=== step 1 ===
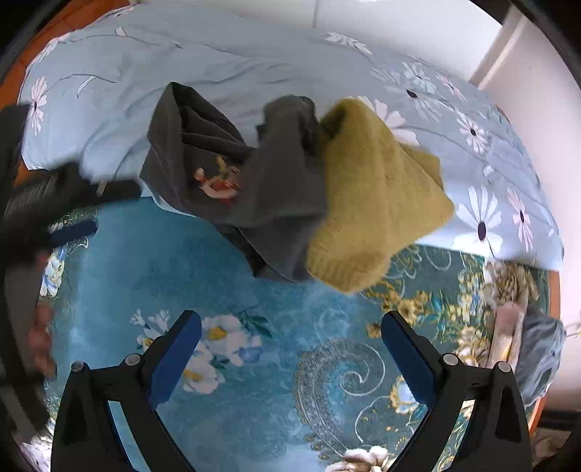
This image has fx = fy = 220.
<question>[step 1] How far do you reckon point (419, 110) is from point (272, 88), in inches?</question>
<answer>13.6 inches.</answer>
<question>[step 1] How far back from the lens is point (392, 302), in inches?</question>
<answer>12.0 inches.</answer>
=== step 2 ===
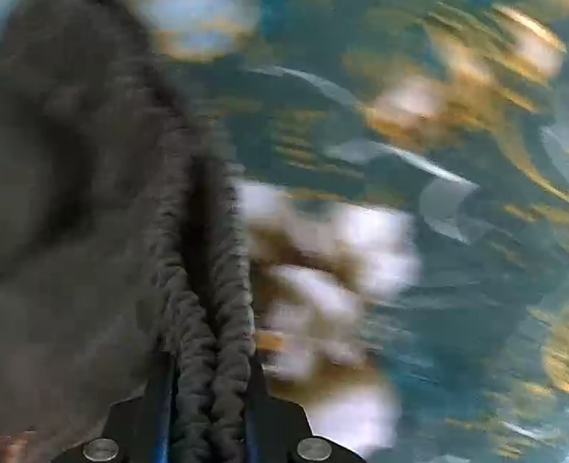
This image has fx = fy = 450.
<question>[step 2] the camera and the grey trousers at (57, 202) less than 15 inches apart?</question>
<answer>Yes.</answer>
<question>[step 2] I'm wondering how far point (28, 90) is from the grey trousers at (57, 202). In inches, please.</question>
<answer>3.2 inches.</answer>
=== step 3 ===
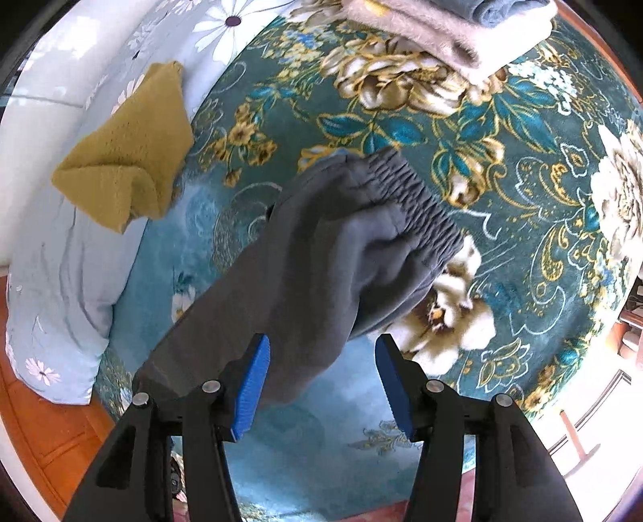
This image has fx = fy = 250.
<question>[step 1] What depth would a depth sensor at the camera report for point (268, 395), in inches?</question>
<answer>10.5 inches.</answer>
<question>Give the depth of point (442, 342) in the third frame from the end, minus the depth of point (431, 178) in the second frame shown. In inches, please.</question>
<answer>3.9 inches.</answer>
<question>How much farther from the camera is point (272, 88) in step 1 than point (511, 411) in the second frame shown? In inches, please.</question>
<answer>8.0 inches.</answer>
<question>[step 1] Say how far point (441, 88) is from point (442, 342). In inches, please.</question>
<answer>28.1 inches.</answer>
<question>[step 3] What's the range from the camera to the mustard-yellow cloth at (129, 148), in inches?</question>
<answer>9.5 inches.</answer>
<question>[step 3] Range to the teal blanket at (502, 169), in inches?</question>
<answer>7.3 inches.</answer>
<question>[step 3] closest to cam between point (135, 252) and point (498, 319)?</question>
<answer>Point (498, 319).</answer>
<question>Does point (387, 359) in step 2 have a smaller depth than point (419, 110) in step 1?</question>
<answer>Yes.</answer>
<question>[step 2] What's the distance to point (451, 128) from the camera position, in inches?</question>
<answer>6.8 inches.</answer>
